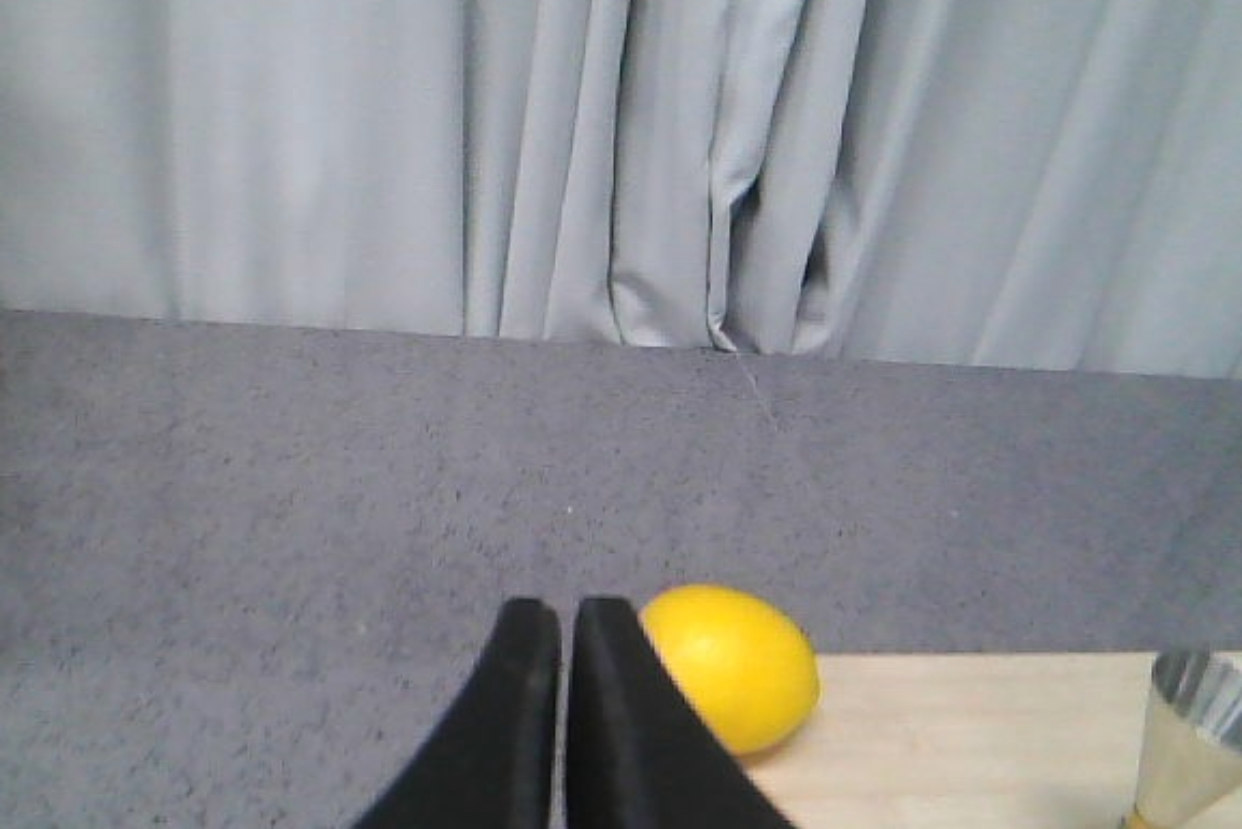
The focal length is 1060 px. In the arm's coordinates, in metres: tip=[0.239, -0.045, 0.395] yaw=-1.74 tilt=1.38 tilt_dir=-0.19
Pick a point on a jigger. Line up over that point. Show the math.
Jigger: at (1202, 700)
Spot straight below the gripper: below the picture
Offset right in the picture ≈ 0.251 m
Offset up in the picture ≈ 0.179 m
Picture right, in the arm's axes = (cos(yaw), sin(yaw)) = (cos(-1.74), sin(-1.74)) = (-0.168, -0.986)
Picture up, in the arm's axes = (-sin(yaw), cos(yaw)) = (0.986, -0.168)
Move = offset right × picture right + offset up × picture up = 0.251 × (-0.168, -0.986) + 0.179 × (0.986, -0.168) = (0.134, -0.278) m
Goal = tip + move = (0.239, -0.045) + (0.134, -0.278) = (0.373, -0.323) m
Length of the move = √(0.134² + (-0.278)²) = 0.309 m
Lined up before the move (within 0.02 m)? 0.309 ≥ 0.02, so no
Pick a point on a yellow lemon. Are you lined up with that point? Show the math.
Yellow lemon: at (732, 653)
Spot straight below the gripper: below the picture
Offset right in the picture ≈ 0.097 m
Offset up in the picture ≈ 0.221 m
Picture right, in the arm's axes = (cos(yaw), sin(yaw)) = (cos(-1.74), sin(-1.74)) = (-0.168, -0.986)
Picture up, in the arm's axes = (-sin(yaw), cos(yaw)) = (0.986, -0.168)
Move = offset right × picture right + offset up × picture up = 0.097 × (-0.168, -0.986) + 0.221 × (0.986, -0.168) = (0.202, -0.133) m
Goal = tip + move = (0.239, -0.045) + (0.202, -0.133) = (0.441, -0.178) m
Length of the move = √(0.202² + (-0.133)²) = 0.242 m
Lined up (within 0.02 m)? 0.242 ≥ 0.02, so no
